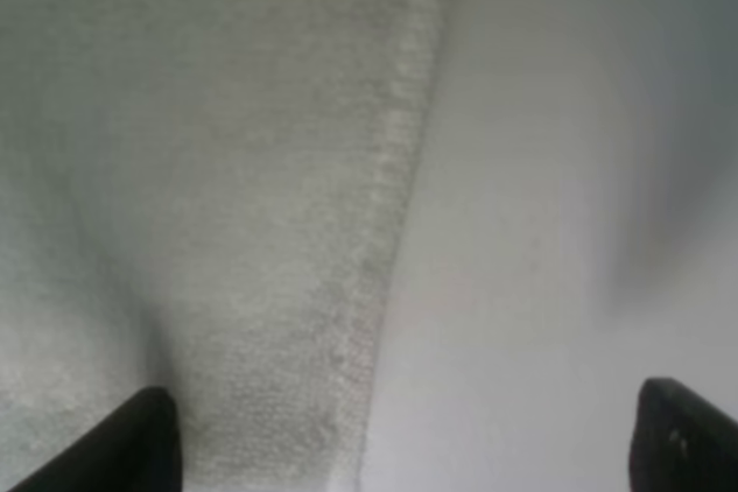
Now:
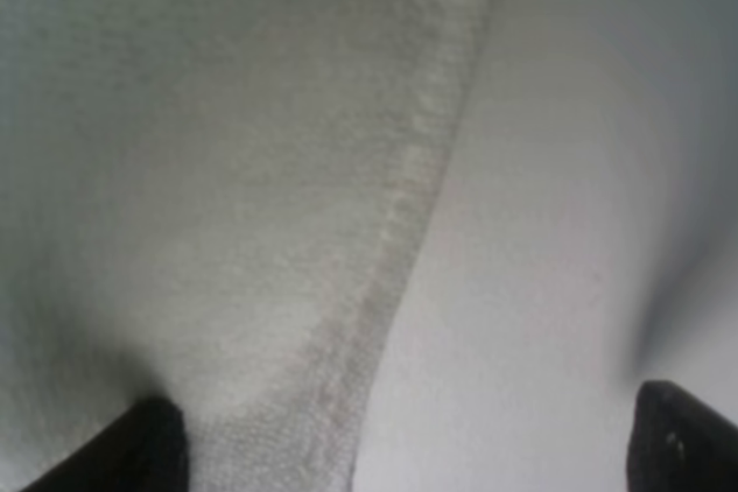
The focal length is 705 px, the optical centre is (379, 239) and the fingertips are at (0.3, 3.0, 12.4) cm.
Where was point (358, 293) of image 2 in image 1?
[355, 255]
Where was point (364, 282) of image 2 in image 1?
[360, 244]
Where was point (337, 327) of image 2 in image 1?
[338, 289]
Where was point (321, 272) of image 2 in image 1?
[318, 234]
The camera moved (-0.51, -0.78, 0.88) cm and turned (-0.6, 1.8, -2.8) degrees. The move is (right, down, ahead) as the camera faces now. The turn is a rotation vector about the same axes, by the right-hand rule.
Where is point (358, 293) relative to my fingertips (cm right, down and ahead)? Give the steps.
Same point in image 1: (355, 255)
Lens distortion: small
Without the rotation = (355, 255) rotated by (0.6, -1.8, 2.8) degrees = (332, 246)
Shift in y = 246 − 293 = -47 px
Pixels from centre = 246 − 239 = 7 px
Depth = (focal length × move down − pixels from centre × move ahead) / shift = (705 × (-0.78) − 7 × 0.88) / (-47) = (-549.9 − 6.16) / (-47) = -556.06 / (-47) = 11.8 cm
Right of the camera = (x − centre x) × depth / focal length = (358 − 379) × 11.8 / 705 = -0.4 cm
Down from the camera = (y − centre y) × depth / focal length = (293 − 239) × 11.8 / 705 = 0.9 cm
Offset = (right, down, depth) − fingertips = (-0.4, 0.9, 11.8) − (0.3, 3.0, 12.4) = (-0.7, -2.1, -0.6) cm
Between the fingers? no
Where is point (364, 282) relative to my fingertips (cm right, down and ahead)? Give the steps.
Same point in image 1: (360, 244)
Lens distortion: small
Without the rotation = (360, 244) rotated by (0.6, -1.8, 2.8) degrees = (338, 235)
Shift in y = 235 − 282 = -47 px
Pixels from centre = 235 − 239 = -4 px
Depth = (focal length × move down − pixels from centre × move ahead) / shift = (705 × (-0.78) − (-4) × 0.88) / (-47) = (-549.9 − (-3.52)) / (-47) = -546.38 / (-47) = 11.6 cm
Right of the camera = (x − centre x) × depth / focal length = (364 − 379) × 11.6 / 705 = -0.2 cm
Down from the camera = (y − centre y) × depth / focal length = (282 − 239) × 11.6 / 705 = 0.7 cm
Offset = (right, down, depth) − fingertips = (-0.2, 0.7, 11.6) − (0.3, 3.0, 12.4) = (-0.5, -2.3, -0.8) cm
Between the fingers? no
